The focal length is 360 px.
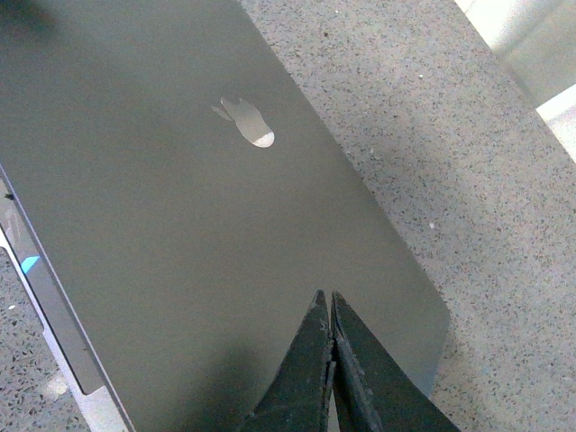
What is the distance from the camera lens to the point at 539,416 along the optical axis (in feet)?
0.809

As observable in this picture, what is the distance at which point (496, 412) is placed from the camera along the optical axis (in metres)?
0.240

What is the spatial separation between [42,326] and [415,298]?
227mm

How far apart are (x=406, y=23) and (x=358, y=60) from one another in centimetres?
7.8

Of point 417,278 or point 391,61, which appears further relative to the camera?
point 391,61

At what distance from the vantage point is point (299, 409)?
0.060 metres

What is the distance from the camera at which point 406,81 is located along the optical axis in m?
0.319

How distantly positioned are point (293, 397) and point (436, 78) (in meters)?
0.339

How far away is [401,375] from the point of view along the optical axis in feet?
0.222

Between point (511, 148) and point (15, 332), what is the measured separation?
393 mm

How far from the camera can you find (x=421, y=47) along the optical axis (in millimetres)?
337

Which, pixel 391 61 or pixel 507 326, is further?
pixel 391 61

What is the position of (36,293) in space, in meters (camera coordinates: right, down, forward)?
(-0.137, 0.042, 0.194)

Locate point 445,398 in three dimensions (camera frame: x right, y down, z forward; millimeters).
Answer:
(105, 122, 236)

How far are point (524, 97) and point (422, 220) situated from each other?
0.189m

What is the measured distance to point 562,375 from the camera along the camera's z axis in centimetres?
26.1

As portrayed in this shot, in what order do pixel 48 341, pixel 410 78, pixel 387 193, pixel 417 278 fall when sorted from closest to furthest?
pixel 48 341
pixel 417 278
pixel 387 193
pixel 410 78

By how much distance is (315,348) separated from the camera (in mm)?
74

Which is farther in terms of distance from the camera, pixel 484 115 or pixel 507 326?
pixel 484 115

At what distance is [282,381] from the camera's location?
0.216 feet

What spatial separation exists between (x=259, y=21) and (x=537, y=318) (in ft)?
1.073

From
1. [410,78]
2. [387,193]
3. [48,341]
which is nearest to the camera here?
[48,341]

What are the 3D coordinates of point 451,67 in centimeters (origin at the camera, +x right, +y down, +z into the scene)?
(15.4, -14.1, 33.8)
